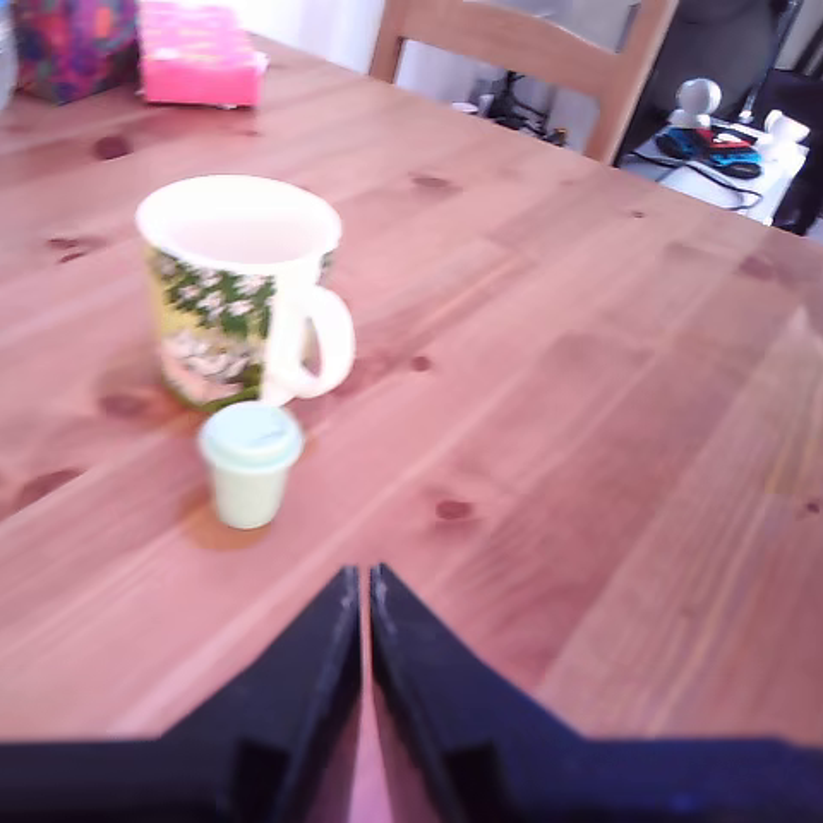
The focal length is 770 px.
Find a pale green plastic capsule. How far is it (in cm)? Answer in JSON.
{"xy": [247, 463], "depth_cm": 27.0}
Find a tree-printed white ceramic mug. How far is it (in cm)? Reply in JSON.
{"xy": [237, 290], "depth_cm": 29.9}
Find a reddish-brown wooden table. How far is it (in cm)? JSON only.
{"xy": [602, 427], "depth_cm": 37.1}
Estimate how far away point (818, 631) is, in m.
0.292
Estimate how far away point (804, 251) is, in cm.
55.1
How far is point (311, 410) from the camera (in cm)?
35.5
